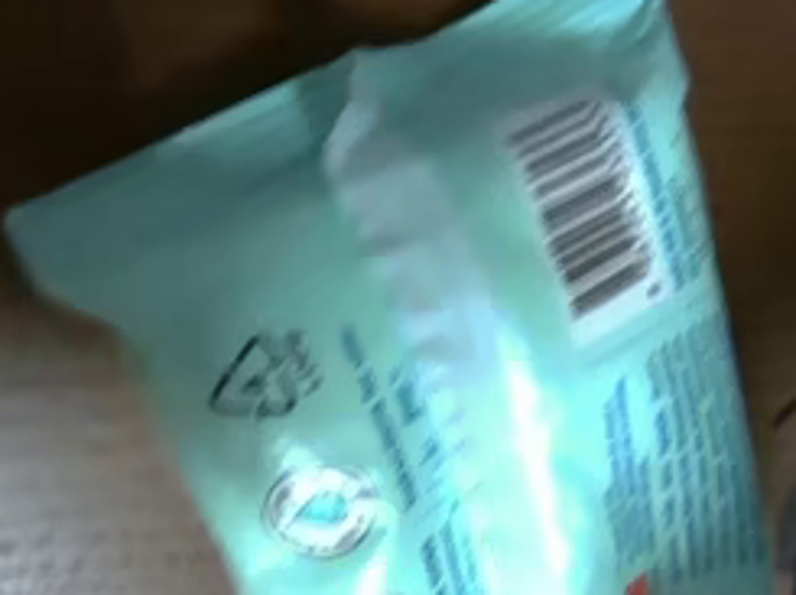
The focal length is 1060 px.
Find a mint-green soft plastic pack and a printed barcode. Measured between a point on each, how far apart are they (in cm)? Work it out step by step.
Mint-green soft plastic pack: pixel (394, 264), depth ≈ 11.6 cm
Printed barcode: pixel (566, 147), depth ≈ 12.2 cm
Difference across the image ≈ 2.5 cm
Depth difference = 12.2 − 11.6 = 0.6 cm
Distance = √(difference across the image² + depth difference²) = √(2.5² + 0.6²) = 2.6 cm
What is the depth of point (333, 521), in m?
0.123
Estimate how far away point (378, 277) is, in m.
0.116
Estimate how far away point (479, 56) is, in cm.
12.8
